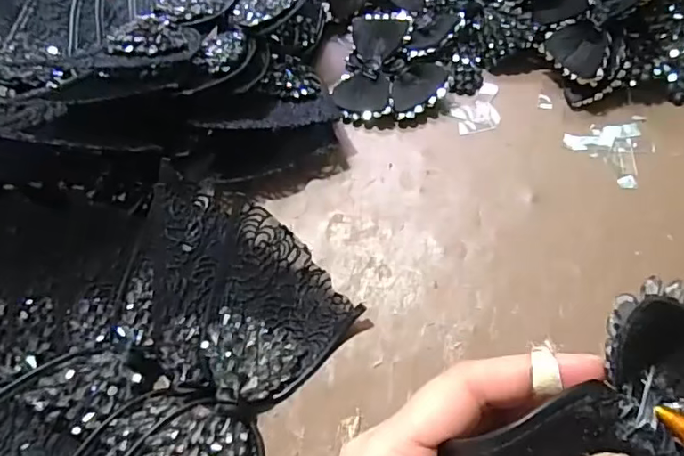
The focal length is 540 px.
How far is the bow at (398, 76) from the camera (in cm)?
42.7
